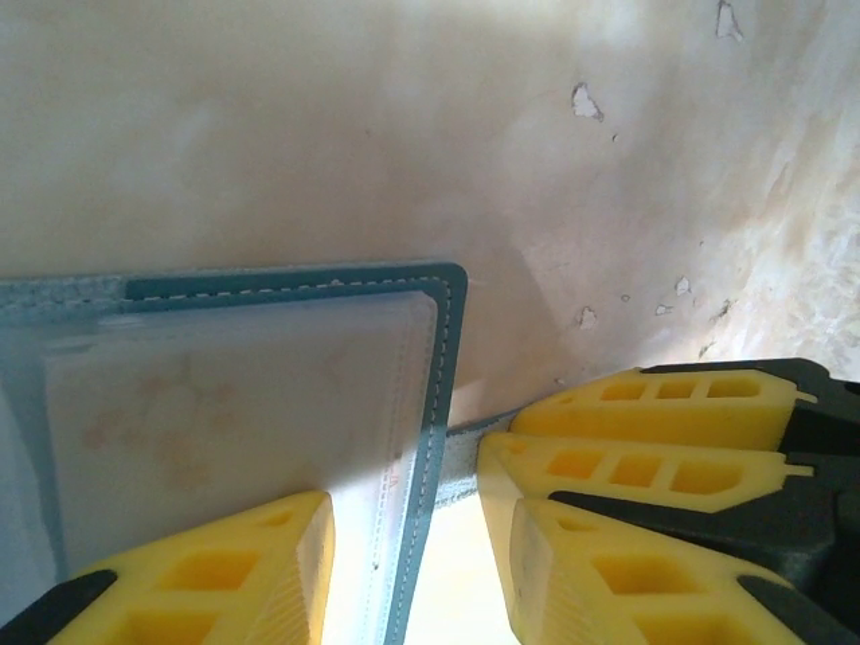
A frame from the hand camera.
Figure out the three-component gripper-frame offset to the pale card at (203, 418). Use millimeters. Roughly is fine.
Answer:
The arm brings its fingertips to the pale card at (203, 418) by translating the gripper 34 mm left, 25 mm up and 4 mm back.
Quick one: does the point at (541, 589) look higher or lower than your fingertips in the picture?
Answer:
The point at (541, 589) is lower in the picture.
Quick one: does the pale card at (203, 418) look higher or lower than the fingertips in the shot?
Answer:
In the shot, the pale card at (203, 418) appears higher than the fingertips.
